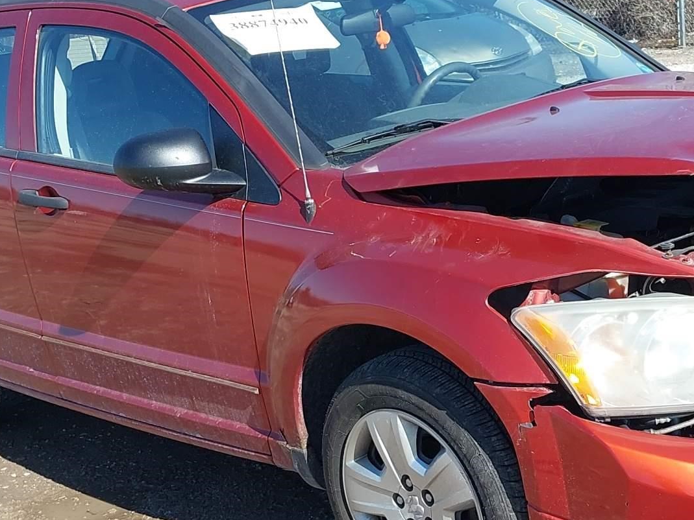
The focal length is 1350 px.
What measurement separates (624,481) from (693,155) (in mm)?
766

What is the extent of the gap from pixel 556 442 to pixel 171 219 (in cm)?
155

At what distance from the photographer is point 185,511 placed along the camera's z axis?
4.75 m

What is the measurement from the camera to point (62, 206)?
4.55m

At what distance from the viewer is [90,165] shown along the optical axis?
451cm

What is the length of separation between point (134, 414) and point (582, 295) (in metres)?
1.94

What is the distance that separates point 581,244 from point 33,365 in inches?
100

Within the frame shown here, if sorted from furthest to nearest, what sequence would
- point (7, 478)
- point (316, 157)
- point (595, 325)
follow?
point (7, 478), point (316, 157), point (595, 325)

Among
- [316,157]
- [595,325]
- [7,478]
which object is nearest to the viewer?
[595,325]

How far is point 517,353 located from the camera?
3.14m

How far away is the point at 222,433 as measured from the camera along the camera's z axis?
4203 mm

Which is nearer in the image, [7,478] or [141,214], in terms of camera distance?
[141,214]

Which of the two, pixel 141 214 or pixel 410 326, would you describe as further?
pixel 141 214

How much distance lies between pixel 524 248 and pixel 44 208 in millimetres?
2024

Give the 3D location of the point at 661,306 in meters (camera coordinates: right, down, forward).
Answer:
(0.72, 0.10, 3.04)

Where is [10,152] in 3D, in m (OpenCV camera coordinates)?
(-1.16, -0.37, 4.87)

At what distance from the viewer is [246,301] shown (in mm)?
3947

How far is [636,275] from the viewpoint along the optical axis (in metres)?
3.17

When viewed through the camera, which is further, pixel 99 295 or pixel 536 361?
pixel 99 295

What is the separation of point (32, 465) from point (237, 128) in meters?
2.14

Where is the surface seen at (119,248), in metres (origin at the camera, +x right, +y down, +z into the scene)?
(-0.71, -0.03, 4.36)

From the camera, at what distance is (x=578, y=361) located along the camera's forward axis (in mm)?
3047

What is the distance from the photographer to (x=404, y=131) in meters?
3.99
